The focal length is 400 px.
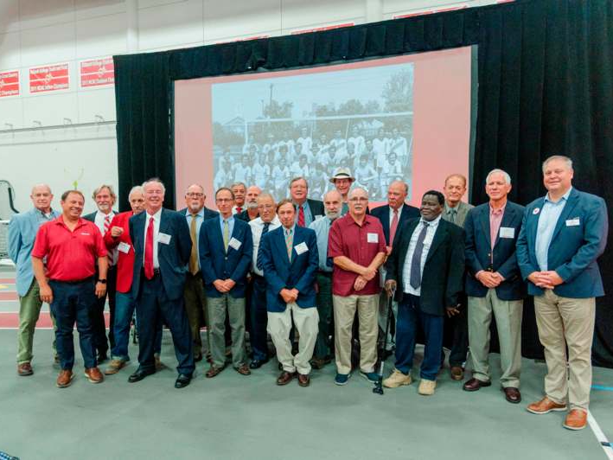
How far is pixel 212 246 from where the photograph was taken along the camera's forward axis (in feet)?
11.1

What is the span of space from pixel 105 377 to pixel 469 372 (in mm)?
3173

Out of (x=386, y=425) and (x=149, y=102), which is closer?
(x=386, y=425)

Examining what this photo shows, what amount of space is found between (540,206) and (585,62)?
2006mm

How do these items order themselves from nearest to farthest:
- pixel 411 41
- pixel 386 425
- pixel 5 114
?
pixel 386 425 → pixel 411 41 → pixel 5 114

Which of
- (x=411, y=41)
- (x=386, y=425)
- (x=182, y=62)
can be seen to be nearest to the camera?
(x=386, y=425)

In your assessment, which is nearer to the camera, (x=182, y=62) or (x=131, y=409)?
(x=131, y=409)

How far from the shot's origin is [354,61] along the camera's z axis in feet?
16.5

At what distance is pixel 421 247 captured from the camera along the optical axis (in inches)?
123

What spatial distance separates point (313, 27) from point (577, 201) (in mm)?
4831

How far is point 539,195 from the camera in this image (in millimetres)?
4064

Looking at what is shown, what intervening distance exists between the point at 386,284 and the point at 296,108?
304 cm

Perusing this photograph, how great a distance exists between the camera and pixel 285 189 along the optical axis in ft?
18.2

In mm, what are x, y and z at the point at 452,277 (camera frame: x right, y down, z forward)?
(1107, 357, 3064)

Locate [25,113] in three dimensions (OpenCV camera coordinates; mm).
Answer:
(-5815, -2406, 8189)

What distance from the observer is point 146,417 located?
274cm

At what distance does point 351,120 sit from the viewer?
5.16m

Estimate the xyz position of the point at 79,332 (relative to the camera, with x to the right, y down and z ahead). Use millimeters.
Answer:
(-1871, 845, 3276)

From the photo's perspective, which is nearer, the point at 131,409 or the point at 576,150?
the point at 131,409

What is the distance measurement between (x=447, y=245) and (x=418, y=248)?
217 mm

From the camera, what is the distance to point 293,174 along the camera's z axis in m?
5.47

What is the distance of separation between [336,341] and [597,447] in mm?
1792

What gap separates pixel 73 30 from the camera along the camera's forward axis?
7543 millimetres
